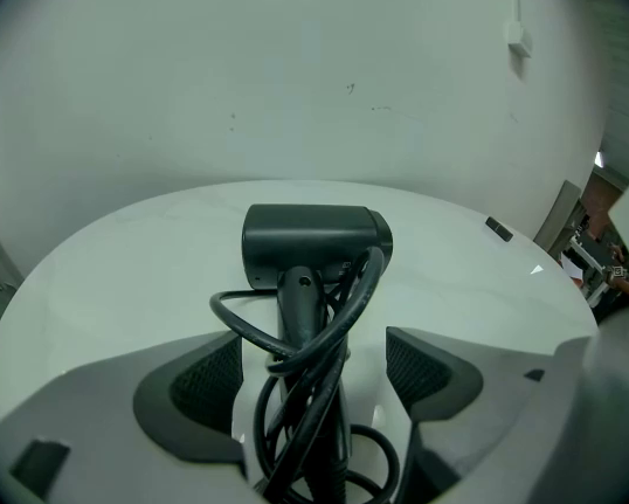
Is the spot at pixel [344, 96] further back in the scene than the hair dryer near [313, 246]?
yes

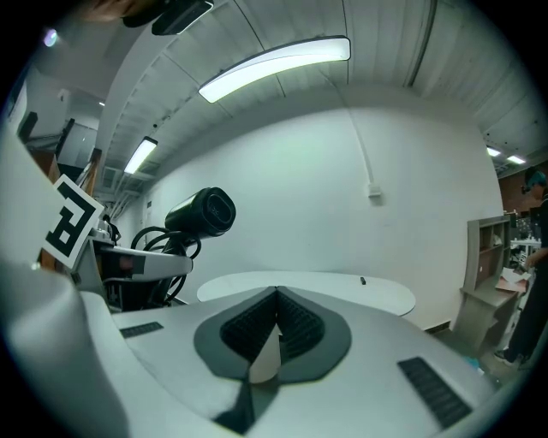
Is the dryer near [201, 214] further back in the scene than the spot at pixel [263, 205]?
no

